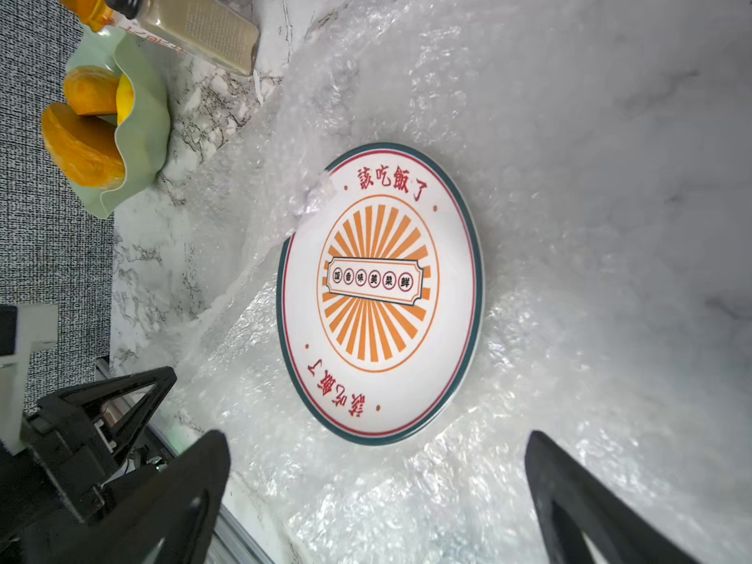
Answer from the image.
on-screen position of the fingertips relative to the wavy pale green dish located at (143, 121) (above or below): below
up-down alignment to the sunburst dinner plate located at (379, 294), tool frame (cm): down: 2.3
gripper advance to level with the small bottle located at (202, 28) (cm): 26.0
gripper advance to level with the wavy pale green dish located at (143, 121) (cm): 32.5
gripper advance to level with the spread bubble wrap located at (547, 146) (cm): 11.8
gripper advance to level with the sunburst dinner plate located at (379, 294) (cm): 13.1
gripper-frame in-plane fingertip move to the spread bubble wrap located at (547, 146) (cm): right: 8.9, up: 7.0
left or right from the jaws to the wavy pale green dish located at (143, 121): left
